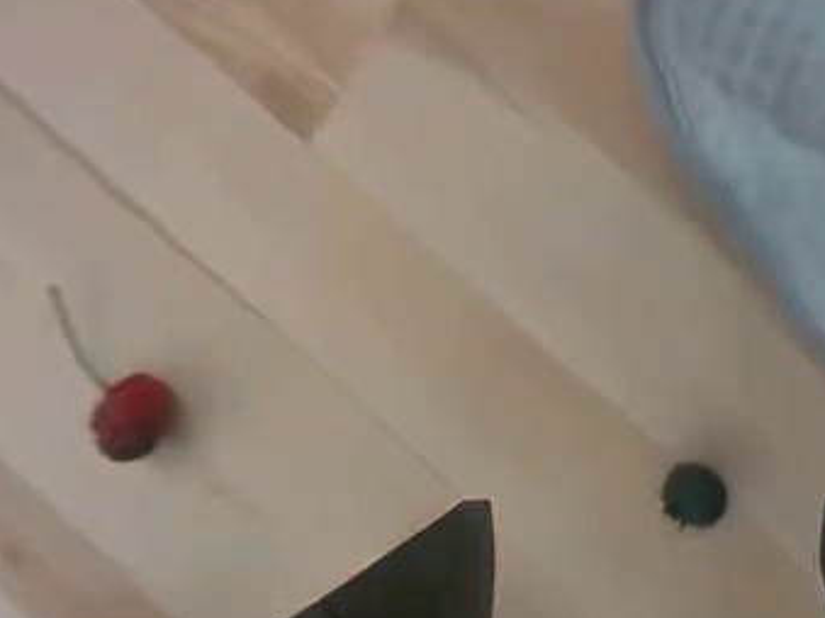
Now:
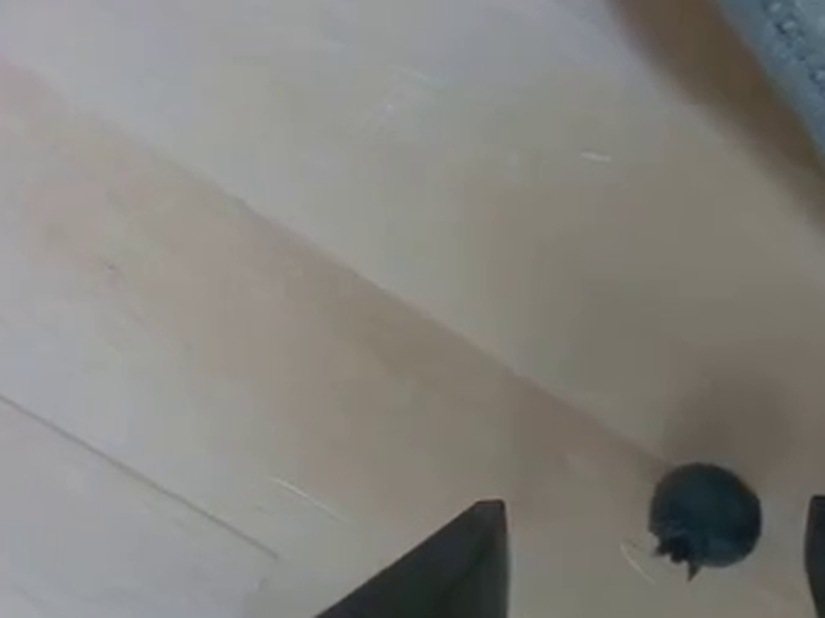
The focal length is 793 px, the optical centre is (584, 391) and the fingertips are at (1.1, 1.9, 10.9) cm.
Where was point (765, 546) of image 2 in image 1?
[730, 520]
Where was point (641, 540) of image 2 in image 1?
[652, 502]
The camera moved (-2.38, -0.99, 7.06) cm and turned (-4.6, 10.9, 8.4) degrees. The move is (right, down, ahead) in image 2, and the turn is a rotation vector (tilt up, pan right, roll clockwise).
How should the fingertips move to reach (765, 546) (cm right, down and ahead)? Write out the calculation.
Same point in image 1: (730, 520)
Lens distortion: small
Without the rotation = (730, 520) rotated by (4.6, -10.9, -8.4) degrees = (589, 443)
Disparity in x = 589 - 765 = -176 px
Pixels from centre = 589 - 584 = 5 px
Depth = (focal length * move right - pixels from centre * move ahead) / disparity = (793 * (-2.38) - 5 * 7.06) / (-176) = (-1887.34 - 35.3) / (-176) = -1922.64 / (-176) = 10.9 cm
Right of the camera = (x - centre x) * depth / focal length = (765 - 584) * 10.9 / 793 = 2.5 cm
Down from the camera = (y - centre y) * depth / focal length = (546 - 391) * 10.9 / 793 = 2.1 cm
From the fingertips = (right, down, depth) - fingertips = (2.5, 2.1, 10.9) - (1.1, 1.9, 10.9) = (1.4, 0.2, 0.0) cm
Between the fingers? yes
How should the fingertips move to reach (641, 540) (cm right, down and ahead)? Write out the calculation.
Same point in image 1: (652, 502)
Lens distortion: small
Without the rotation = (652, 502) rotated by (4.6, -10.9, -8.4) degrees = (512, 438)
Disparity in x = 512 - 641 = -129 px
Pixels from centre = 512 - 584 = -72 px
Depth = (focal length * move right - pixels from centre * move ahead) / disparity = (793 * (-2.38) - (-72) * 7.06) / (-129) = (-1887.34 - (-508.32)) / (-129) = -1379.02 / (-129) = 10.7 cm
Right of the camera = (x - centre x) * depth / focal length = (641 - 584) * 10.7 / 793 = 0.8 cm
Down from the camera = (y - centre y) * depth / focal length = (540 - 391) * 10.7 / 793 = 2.0 cm
From the fingertips = (right, down, depth) - fingertips = (0.8, 2.0, 10.7) - (1.1, 1.9, 10.9) = (-0.3, 0.1, -0.2) cm
Between the fingers? yes
